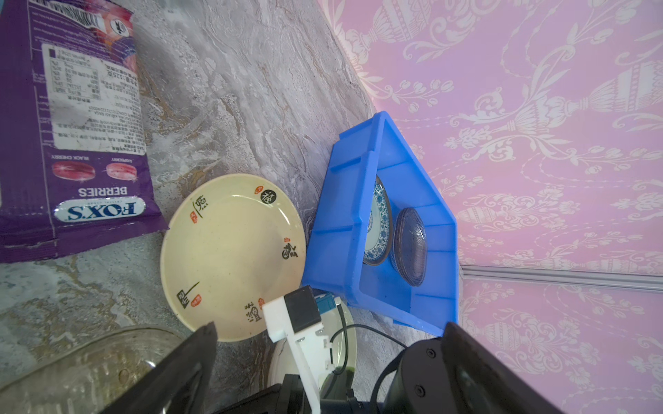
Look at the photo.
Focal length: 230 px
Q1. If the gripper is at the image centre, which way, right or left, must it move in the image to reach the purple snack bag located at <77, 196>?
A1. left

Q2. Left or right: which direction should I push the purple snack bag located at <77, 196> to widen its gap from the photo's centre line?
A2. left

